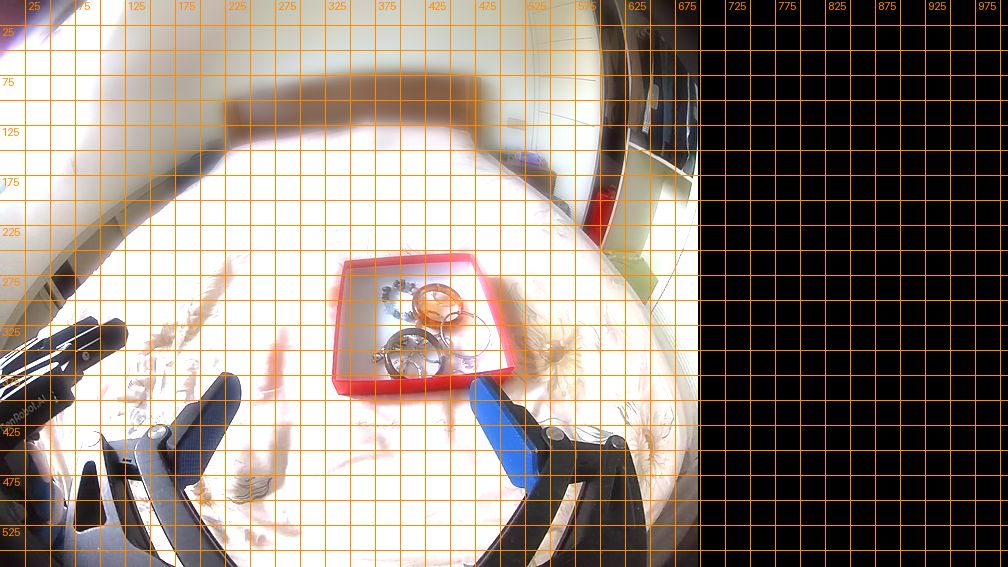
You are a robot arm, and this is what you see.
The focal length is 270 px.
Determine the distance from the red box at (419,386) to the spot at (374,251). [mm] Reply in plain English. roughly 283 millimetres
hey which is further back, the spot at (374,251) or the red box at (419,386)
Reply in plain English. The spot at (374,251) lies farther out.
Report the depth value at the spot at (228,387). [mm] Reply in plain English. It's about 95 millimetres away.
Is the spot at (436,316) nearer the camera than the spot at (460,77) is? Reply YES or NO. YES
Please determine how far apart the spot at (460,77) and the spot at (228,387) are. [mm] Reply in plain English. Around 2095 millimetres, point to point.
